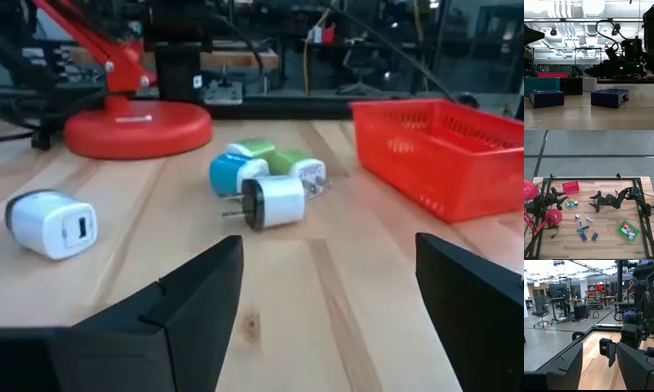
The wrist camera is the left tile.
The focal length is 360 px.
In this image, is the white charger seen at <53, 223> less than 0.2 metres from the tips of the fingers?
yes
